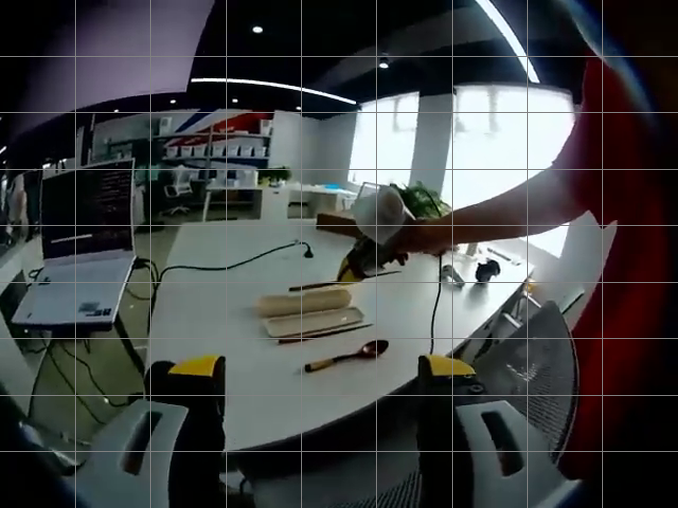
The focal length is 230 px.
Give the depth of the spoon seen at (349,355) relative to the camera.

By my estimate, the spoon seen at (349,355) is 42.0 centimeters from the camera.

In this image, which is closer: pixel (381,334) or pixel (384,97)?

Looking at pixel (381,334) and pixel (384,97), the camera sits closer to pixel (381,334).

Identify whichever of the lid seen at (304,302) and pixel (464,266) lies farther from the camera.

Out of the lid seen at (304,302) and pixel (464,266), the one further from the camera is pixel (464,266).

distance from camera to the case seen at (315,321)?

Looking through the camera, the case seen at (315,321) is about 51.7 centimeters away.

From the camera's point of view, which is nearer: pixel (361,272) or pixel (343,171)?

Out of pixel (361,272) and pixel (343,171), closest to the camera is pixel (361,272).

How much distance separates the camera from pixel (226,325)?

The estimated depth of pixel (226,325) from the camera is 44.4 centimeters.

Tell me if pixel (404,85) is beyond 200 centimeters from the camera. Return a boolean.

True

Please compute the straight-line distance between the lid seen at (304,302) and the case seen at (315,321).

The direct distance between the lid seen at (304,302) and the case seen at (315,321) works out to 6.8 centimeters.

